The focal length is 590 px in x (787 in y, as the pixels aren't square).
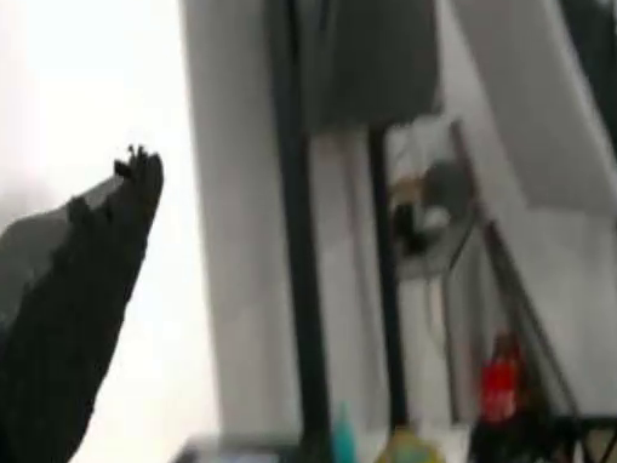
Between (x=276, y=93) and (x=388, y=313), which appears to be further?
(x=388, y=313)

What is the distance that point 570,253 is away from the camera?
2.82m

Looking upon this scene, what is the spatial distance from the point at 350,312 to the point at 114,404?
1.989ft

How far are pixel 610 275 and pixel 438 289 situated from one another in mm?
1302

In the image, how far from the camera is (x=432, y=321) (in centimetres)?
194.4

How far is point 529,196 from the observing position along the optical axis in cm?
199.6

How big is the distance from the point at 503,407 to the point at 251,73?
2.17 m

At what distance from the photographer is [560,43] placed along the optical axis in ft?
4.79

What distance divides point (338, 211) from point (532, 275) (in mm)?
1899

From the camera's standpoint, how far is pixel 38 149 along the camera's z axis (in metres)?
0.94

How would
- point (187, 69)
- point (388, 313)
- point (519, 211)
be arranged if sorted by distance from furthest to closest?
point (519, 211) > point (388, 313) > point (187, 69)

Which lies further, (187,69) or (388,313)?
(388,313)

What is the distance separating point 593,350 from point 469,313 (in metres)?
0.70

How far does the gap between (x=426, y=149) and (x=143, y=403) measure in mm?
2290

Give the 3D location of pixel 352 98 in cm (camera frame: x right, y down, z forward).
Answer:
(7.4, -16.9, 99.3)

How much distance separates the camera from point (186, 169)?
0.86 m

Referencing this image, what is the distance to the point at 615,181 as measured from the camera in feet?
5.04

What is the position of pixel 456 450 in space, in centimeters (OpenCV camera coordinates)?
(32.5, 36.0, 130.2)

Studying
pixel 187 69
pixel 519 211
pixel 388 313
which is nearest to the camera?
pixel 187 69

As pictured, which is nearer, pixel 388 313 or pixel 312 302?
pixel 312 302

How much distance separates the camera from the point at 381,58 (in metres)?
1.13

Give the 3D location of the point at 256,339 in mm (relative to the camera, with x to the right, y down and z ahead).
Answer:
(-84, 132, 991)

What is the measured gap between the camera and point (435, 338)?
1.95m
